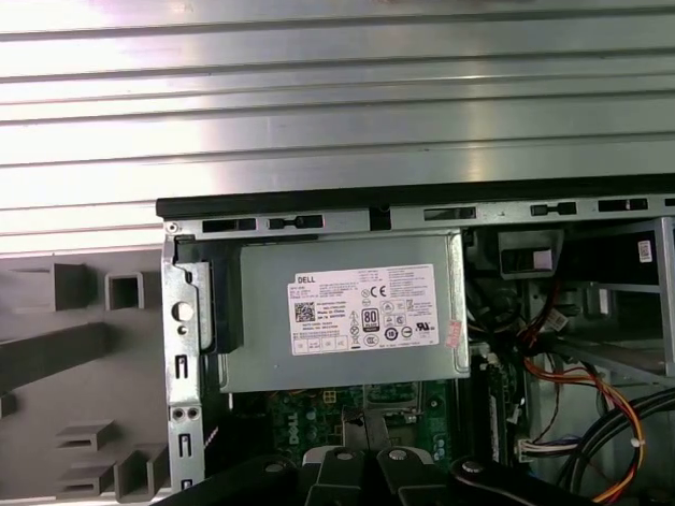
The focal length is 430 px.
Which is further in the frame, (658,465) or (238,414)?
(658,465)

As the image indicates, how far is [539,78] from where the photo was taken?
1.295 ft

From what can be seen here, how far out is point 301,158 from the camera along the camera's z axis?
387 mm

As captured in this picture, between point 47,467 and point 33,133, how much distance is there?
296 mm

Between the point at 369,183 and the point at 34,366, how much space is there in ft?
0.95

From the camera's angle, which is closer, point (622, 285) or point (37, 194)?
point (622, 285)

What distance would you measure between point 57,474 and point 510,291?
0.43 metres

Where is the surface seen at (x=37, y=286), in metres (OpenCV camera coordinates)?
(-0.264, 0.029, 0.370)

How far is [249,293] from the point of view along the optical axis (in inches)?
8.74

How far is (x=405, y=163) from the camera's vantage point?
38.8 cm

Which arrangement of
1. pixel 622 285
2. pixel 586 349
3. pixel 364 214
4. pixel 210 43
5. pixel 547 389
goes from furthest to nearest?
pixel 210 43 > pixel 547 389 > pixel 586 349 > pixel 622 285 > pixel 364 214

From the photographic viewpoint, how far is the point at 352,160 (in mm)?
388

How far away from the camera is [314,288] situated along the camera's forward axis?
0.22m

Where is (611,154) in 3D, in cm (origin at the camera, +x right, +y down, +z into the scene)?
(25.4, -9.2, 39.2)

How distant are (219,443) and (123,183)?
0.838ft

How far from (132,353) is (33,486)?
140 mm

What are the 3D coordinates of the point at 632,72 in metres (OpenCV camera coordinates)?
(0.278, -0.170, 0.396)

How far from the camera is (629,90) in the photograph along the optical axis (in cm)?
39.6

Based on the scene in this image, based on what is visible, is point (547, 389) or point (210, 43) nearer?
point (547, 389)

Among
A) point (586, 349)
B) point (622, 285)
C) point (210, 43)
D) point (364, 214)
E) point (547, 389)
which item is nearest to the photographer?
point (364, 214)

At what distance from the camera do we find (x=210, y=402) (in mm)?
218

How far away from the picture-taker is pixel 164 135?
38.6cm

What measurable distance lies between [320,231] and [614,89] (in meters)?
0.35
